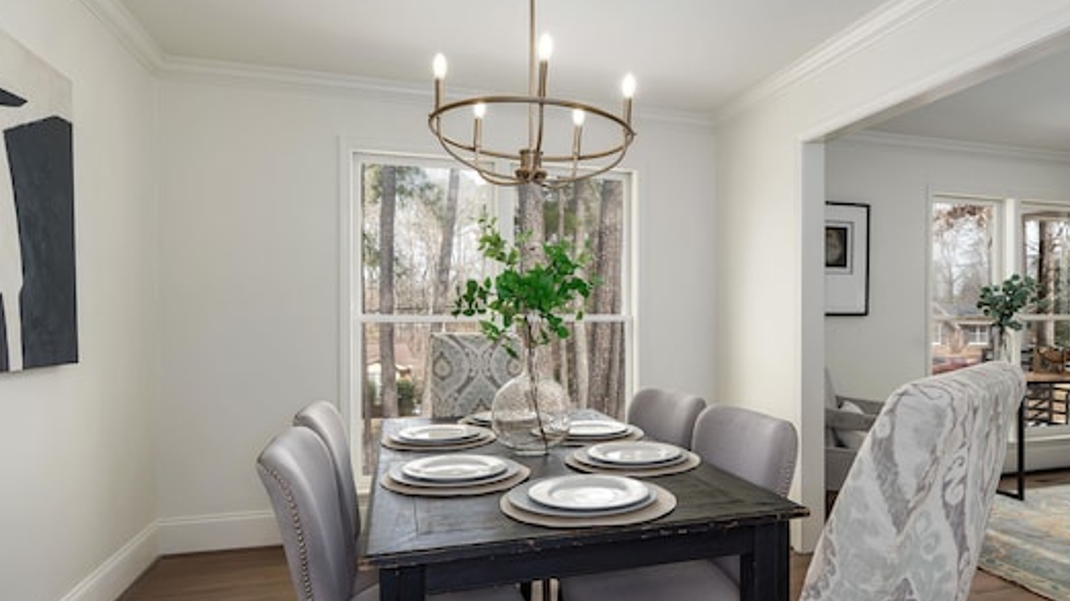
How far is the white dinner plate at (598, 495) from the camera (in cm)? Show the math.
Opposite edges: (527, 493), (654, 493)
True size ≈ 30.8 cm
Size in the image = 654 − 527 = 127 px
Focal length ≈ 650 px
Depth = focal length × true size ÷ size in the image = 650 × 30.8 ÷ 127 = 157.6 cm
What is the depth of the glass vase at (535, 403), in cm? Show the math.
Opposite edges: (530, 349), (530, 455)
True size ≈ 33.8 cm
Size in the image = 455 − 349 = 106 px
Depth = focal length × true size ÷ size in the image = 650 × 33.8 ÷ 106 = 207.3 cm
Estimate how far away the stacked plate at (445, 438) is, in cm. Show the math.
Opposite edges: (381, 439), (495, 436)
True size ≈ 39.5 cm
Size in the image = √((495 − 381)² + (439 − 436)²) = 114 px
Depth = focal length × true size ÷ size in the image = 650 × 39.5 ÷ 114 = 225.2 cm
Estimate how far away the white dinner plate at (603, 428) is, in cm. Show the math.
Opposite edges: (568, 431), (630, 429)
True size ≈ 23.1 cm
Size in the image = √((630 − 568)² + (431 − 429)²) = 62 px
Depth = focal length × true size ÷ size in the image = 650 × 23.1 ÷ 62 = 242.2 cm
